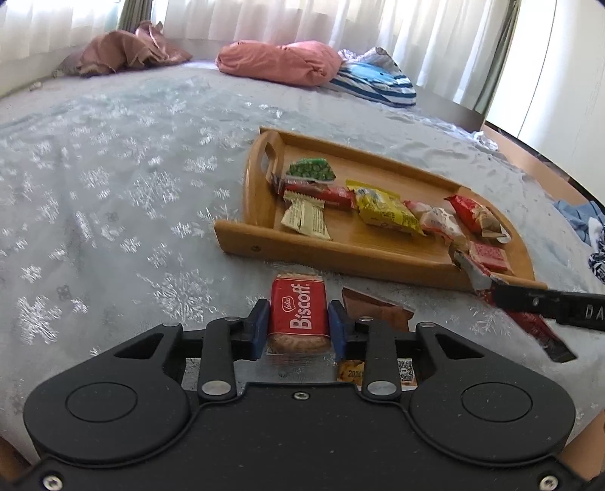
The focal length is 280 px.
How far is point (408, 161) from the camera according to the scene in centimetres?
49.9

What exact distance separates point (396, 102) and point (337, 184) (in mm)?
1128

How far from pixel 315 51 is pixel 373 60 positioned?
33.5 centimetres

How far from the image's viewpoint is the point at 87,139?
0.301 meters

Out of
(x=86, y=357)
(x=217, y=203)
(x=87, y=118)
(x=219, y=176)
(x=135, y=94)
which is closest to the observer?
(x=86, y=357)

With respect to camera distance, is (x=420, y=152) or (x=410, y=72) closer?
(x=420, y=152)

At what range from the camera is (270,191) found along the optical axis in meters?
0.260

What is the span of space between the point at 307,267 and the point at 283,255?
0.067ft

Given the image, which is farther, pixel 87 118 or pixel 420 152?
pixel 420 152

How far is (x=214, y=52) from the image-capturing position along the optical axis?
1339 millimetres

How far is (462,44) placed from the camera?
125.4 cm

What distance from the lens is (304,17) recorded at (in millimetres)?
1256

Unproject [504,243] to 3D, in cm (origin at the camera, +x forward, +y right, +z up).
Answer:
(31.2, 27.6, -0.6)

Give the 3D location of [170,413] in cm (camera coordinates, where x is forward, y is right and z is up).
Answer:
(4.7, -2.8, -3.7)

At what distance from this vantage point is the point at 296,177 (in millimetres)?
280

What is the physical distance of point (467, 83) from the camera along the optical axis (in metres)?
1.405

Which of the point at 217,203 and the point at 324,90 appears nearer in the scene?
the point at 217,203

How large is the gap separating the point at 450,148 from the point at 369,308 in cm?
85.4

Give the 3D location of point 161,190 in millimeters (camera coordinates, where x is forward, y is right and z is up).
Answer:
(241, -132, 46)

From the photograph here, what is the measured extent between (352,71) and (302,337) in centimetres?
137.9

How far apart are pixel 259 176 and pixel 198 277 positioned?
0.115 metres

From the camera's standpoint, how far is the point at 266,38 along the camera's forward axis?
131.2 centimetres

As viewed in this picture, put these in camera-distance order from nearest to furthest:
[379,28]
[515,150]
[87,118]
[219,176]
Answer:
[219,176] < [87,118] < [515,150] < [379,28]
